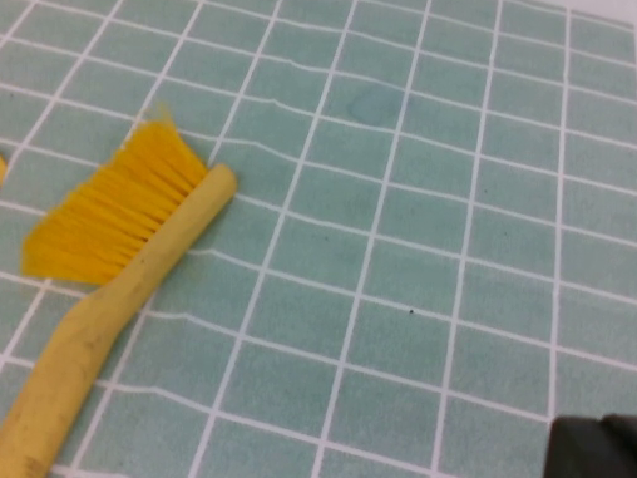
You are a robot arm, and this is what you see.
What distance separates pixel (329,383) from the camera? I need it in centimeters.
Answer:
34.1 cm
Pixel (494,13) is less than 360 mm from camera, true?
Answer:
no
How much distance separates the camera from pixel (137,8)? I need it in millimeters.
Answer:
493 mm
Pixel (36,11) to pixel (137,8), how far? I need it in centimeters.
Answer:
6.1 cm
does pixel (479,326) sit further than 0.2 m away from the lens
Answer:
yes
